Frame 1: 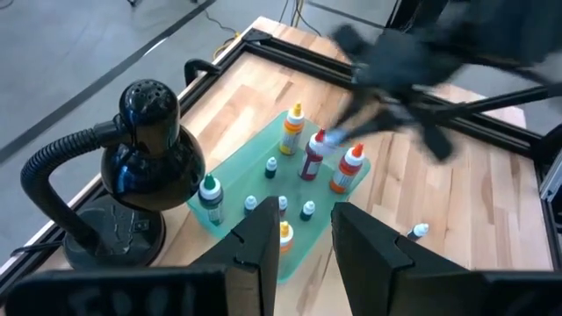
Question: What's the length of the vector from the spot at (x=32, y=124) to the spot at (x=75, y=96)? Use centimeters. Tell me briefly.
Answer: Close to 26.3 centimeters.

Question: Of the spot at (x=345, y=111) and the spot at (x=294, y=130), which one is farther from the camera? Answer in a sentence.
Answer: The spot at (x=294, y=130) is deeper.

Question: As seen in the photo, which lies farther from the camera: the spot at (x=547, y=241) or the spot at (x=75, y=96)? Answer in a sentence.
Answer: My answer is the spot at (x=75, y=96).

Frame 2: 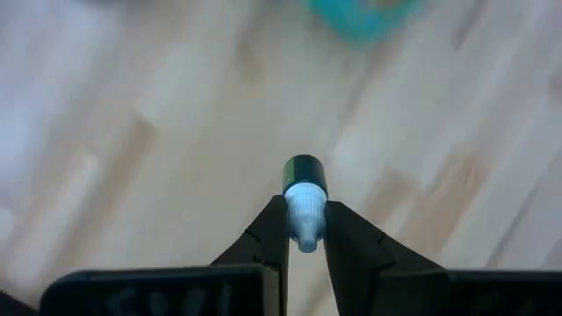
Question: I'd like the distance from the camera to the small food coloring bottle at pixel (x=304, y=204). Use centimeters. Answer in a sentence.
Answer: It's roughly 10.2 centimeters from the lens.

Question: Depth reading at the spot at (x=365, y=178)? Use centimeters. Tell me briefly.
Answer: Maybe 25.7 centimeters.

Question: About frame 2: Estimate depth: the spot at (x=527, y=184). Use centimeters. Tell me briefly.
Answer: Close to 25.9 centimeters.

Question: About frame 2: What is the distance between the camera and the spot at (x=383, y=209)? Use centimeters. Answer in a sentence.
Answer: The spot at (x=383, y=209) sits about 25.9 centimeters away.

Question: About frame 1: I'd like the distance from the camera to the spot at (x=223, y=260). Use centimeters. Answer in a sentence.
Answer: It's about 6.1 centimeters away.

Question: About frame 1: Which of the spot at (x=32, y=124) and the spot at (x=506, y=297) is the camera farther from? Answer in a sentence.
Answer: The farther one is the spot at (x=32, y=124).

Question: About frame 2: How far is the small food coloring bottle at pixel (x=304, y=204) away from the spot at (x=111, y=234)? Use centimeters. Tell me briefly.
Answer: About 23.0 centimeters.

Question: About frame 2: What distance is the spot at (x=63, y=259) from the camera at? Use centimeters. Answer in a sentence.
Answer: It's roughly 25.5 centimeters from the lens.

